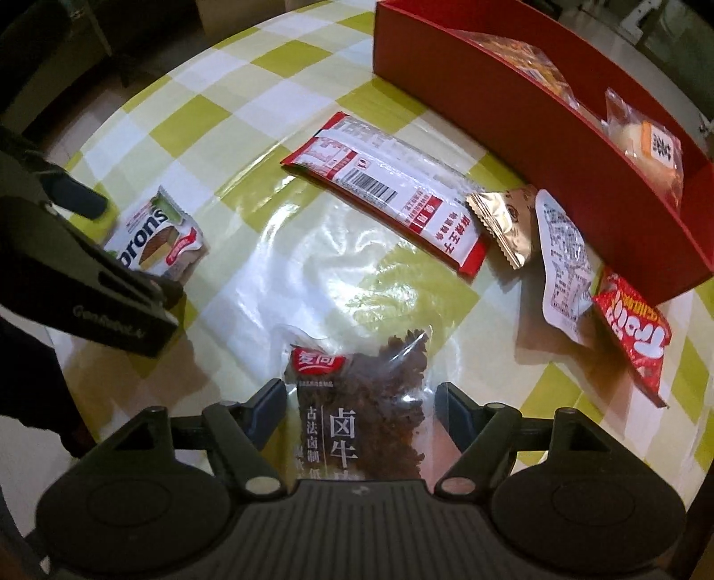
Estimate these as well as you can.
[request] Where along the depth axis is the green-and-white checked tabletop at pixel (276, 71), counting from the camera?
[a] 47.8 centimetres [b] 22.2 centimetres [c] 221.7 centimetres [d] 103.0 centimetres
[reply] [b]
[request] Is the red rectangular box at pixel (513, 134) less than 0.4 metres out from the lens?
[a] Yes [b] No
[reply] [a]
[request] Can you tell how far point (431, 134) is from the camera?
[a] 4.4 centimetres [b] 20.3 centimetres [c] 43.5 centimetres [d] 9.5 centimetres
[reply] [b]
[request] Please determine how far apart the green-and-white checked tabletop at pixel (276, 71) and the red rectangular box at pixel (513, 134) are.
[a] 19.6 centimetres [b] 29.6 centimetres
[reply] [a]
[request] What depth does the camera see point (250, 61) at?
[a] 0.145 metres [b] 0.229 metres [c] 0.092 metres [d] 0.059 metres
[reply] [b]
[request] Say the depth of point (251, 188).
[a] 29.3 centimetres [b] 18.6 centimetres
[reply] [b]
